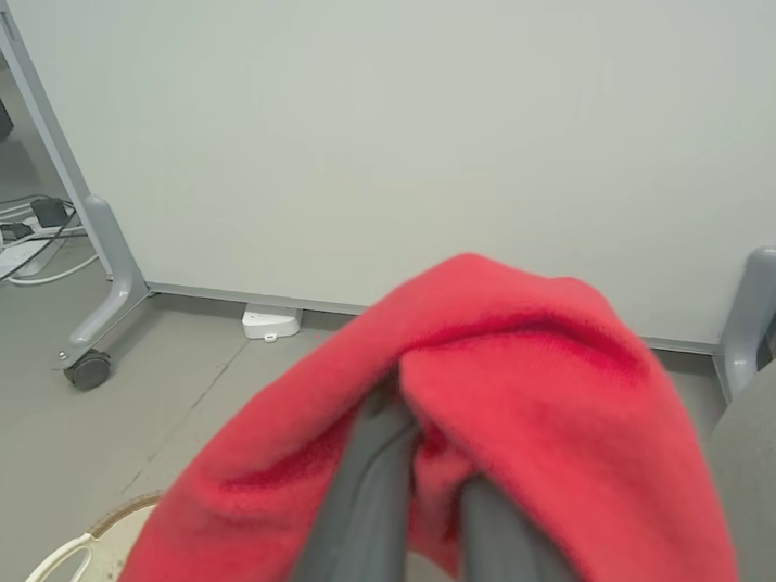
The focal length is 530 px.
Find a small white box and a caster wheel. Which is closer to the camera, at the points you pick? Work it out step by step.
Small white box: at (270, 320), depth ≈ 89.4 cm
Caster wheel: at (87, 372), depth ≈ 80.8 cm
Comparison: 80.8 < 89.4
Answer: caster wheel
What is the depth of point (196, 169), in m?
0.741
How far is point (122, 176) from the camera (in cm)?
78.0
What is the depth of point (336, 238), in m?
0.762
